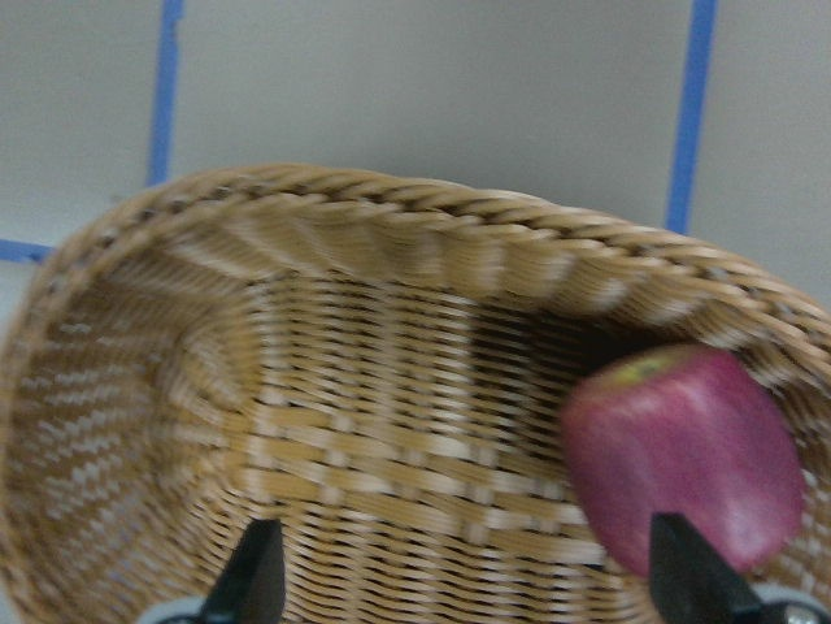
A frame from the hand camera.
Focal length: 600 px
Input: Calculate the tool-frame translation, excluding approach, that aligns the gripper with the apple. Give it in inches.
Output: right 2.7, up 0.7
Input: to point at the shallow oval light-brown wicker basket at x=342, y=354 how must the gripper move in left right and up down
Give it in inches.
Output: left 1.8, up 1.1
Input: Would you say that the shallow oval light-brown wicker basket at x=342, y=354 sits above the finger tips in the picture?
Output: yes
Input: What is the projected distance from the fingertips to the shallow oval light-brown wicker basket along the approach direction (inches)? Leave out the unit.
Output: 4.0
